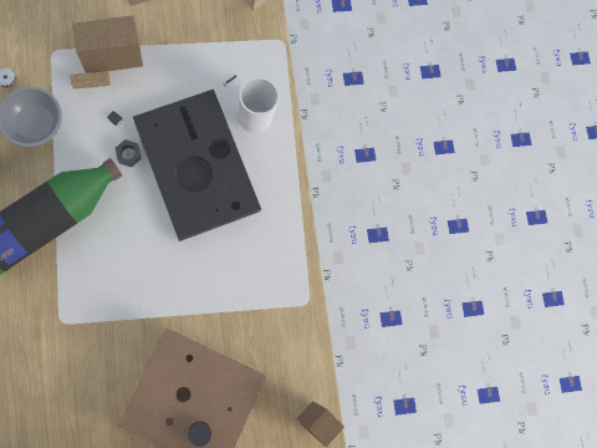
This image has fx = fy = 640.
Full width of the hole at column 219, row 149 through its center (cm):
3
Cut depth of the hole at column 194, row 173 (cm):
1
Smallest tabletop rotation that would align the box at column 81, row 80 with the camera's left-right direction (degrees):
8
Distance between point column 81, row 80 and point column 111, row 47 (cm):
8
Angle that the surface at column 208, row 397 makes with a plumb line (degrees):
90
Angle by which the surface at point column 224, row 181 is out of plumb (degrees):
90
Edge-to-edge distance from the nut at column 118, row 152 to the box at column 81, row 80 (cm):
9
